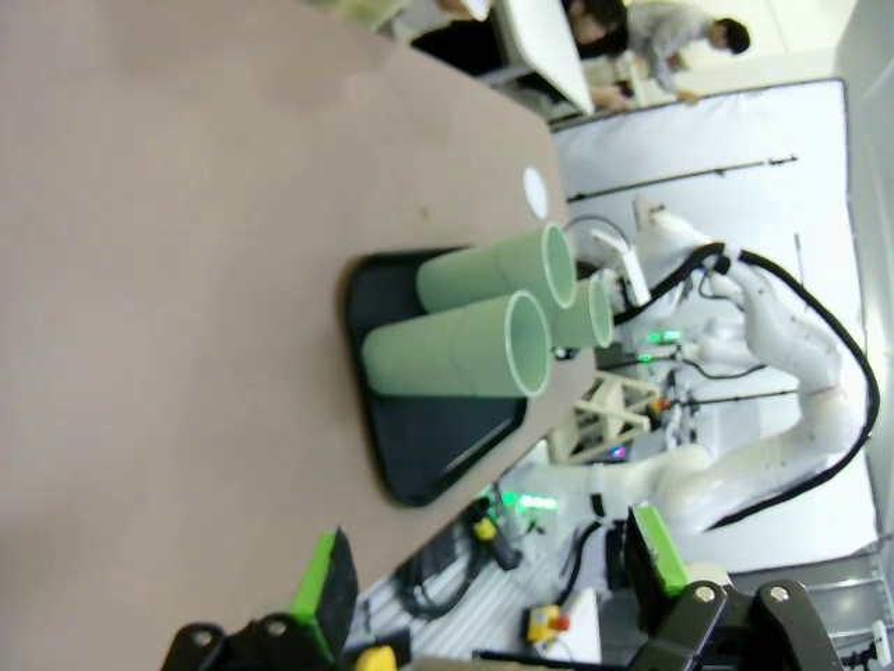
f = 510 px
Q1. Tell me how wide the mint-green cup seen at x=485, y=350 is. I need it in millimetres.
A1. 73 millimetres or so.

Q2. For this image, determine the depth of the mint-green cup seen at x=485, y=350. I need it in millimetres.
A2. Its depth is about 390 millimetres.

